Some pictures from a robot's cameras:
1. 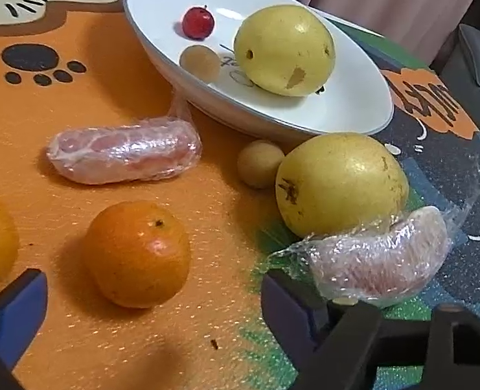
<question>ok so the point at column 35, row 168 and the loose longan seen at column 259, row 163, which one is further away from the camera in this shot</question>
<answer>I'd go with the loose longan seen at column 259, row 163.</answer>
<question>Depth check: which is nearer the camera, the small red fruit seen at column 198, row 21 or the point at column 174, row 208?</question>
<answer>The nearer one is the point at column 174, row 208.</answer>
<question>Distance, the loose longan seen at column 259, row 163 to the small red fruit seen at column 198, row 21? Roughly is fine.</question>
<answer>~0.14 metres</answer>
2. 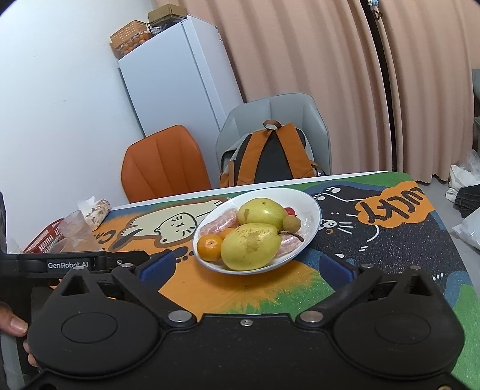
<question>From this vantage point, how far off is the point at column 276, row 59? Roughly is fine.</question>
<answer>Estimated at 1.25 metres.</answer>
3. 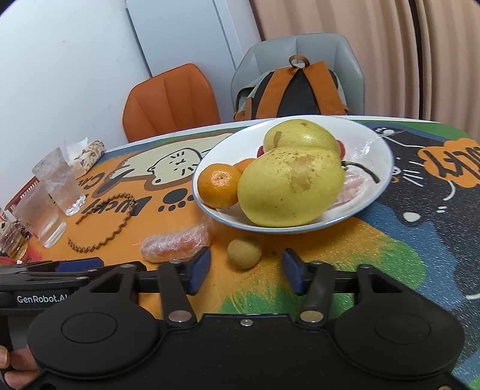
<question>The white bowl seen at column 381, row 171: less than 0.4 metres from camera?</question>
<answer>Yes</answer>
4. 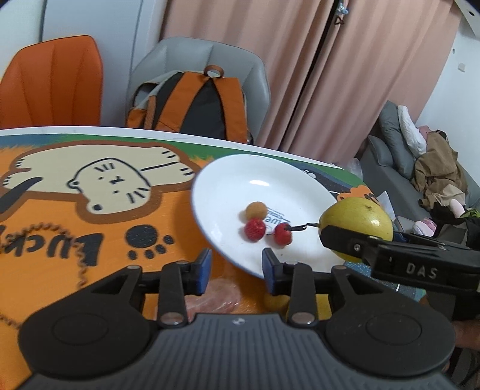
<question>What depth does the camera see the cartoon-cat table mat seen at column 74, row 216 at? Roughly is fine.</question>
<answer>The camera is 0.21 metres from the cartoon-cat table mat seen at column 74, row 216.</answer>
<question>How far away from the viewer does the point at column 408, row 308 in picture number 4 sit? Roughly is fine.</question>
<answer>The camera is 0.05 metres from the point at column 408, row 308 in picture number 4.</answer>
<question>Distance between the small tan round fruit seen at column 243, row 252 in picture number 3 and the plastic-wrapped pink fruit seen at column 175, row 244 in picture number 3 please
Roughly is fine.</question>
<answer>Close to 0.06 metres.</answer>
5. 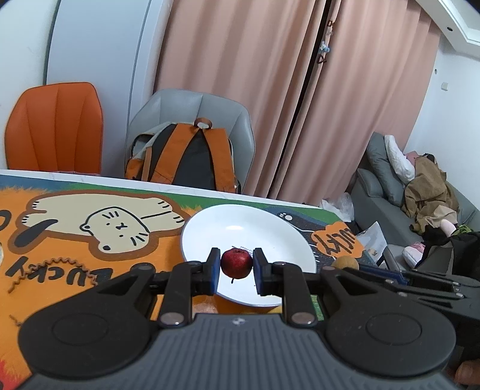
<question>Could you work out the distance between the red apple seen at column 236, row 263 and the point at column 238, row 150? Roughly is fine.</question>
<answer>About 0.68 metres.</answer>
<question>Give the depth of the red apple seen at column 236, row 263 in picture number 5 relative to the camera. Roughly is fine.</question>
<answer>Its depth is about 0.13 metres.</answer>
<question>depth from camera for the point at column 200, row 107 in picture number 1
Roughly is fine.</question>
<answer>The point at column 200, row 107 in picture number 1 sits about 0.27 metres away.</answer>
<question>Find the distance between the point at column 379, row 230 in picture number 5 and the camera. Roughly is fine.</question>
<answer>About 1.49 metres.</answer>
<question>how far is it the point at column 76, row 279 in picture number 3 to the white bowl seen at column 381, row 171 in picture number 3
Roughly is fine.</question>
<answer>I'd say 0.24 metres.</answer>
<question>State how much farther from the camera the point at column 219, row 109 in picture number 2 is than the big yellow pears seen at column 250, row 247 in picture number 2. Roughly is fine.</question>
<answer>0.82 metres behind.</answer>
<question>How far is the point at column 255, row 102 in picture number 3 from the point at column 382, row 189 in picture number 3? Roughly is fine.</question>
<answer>Somewhere around 0.57 metres.</answer>
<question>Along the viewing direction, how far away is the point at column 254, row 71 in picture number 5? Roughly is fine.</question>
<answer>Roughly 1.28 metres from the viewpoint.</answer>
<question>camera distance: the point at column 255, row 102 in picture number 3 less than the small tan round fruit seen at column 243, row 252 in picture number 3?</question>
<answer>No</answer>
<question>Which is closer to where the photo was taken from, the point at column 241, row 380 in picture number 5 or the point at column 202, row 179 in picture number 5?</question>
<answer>Looks like the point at column 241, row 380 in picture number 5.</answer>
